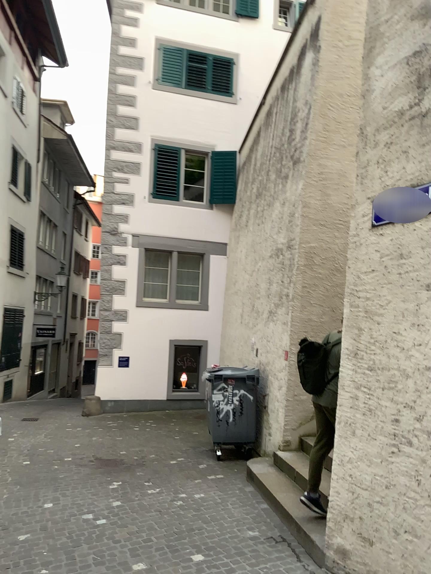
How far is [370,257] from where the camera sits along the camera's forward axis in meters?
3.60

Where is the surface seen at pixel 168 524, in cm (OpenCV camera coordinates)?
(-45, 223, 447)

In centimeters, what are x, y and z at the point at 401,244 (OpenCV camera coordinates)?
(128, -28, 332)

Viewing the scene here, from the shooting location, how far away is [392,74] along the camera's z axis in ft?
11.9

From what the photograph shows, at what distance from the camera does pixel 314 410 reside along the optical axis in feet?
14.4

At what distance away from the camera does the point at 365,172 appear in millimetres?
3760

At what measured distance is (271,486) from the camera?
4.77m

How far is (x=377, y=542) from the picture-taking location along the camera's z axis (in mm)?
3176

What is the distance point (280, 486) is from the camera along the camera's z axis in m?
4.72

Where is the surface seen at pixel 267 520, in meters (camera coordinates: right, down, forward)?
(0.47, 2.20, 4.48)

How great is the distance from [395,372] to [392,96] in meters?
2.03

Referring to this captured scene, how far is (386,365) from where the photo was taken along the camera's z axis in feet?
10.8

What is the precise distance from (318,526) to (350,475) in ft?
2.73

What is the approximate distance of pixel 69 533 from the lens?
436 cm
